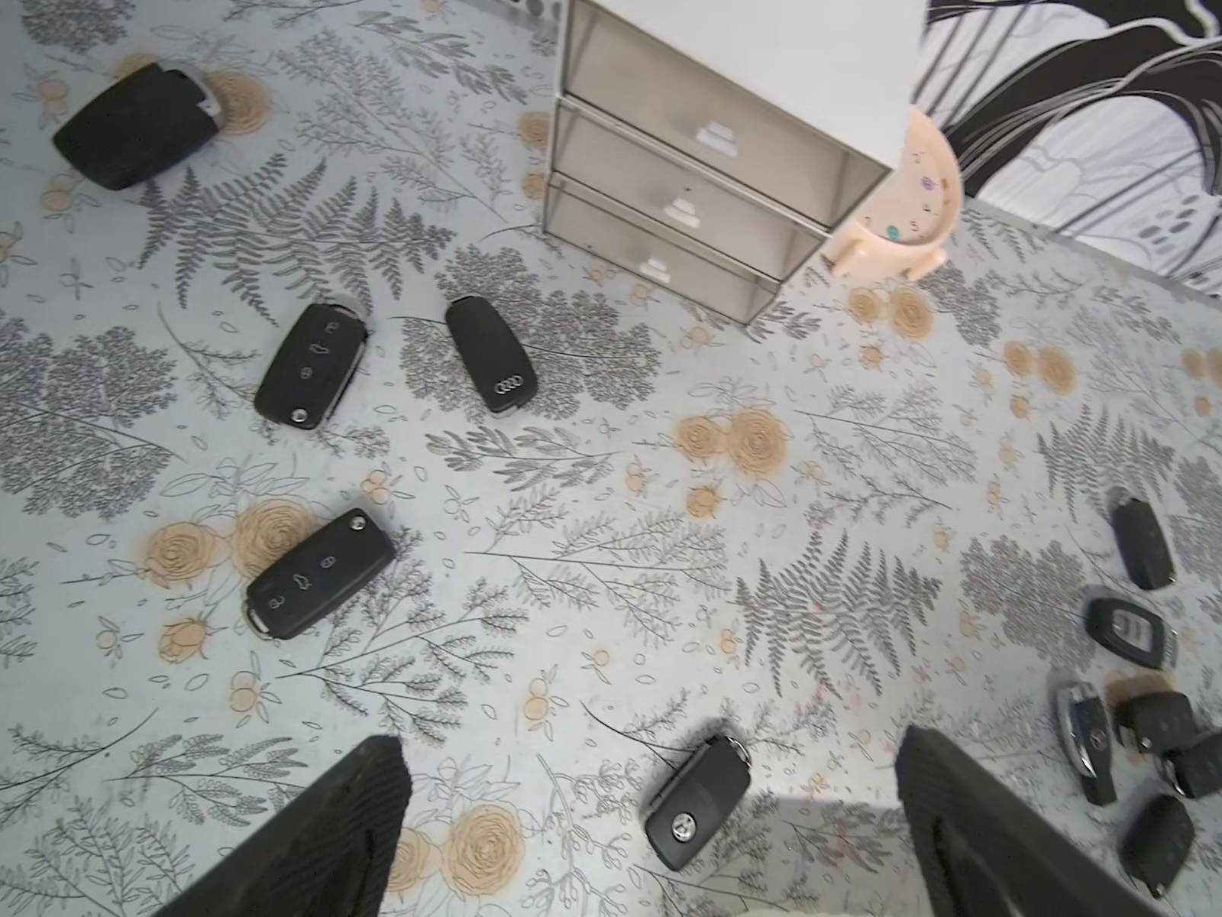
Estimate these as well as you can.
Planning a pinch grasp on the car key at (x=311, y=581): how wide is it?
0.034 m

